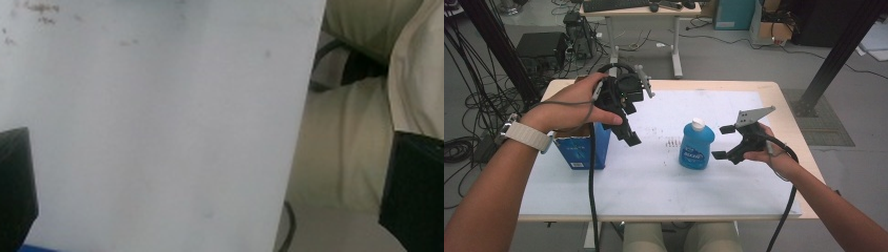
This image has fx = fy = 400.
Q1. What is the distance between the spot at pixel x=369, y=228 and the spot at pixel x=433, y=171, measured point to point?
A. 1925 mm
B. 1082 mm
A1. B

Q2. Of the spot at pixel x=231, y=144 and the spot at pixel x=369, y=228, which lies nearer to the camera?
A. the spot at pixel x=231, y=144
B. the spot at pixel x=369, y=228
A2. A

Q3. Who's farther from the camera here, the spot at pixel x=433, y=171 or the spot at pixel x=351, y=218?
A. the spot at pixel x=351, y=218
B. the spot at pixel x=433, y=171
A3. A

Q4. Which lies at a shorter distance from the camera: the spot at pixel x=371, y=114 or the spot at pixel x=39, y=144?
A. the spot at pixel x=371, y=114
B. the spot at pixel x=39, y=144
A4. B

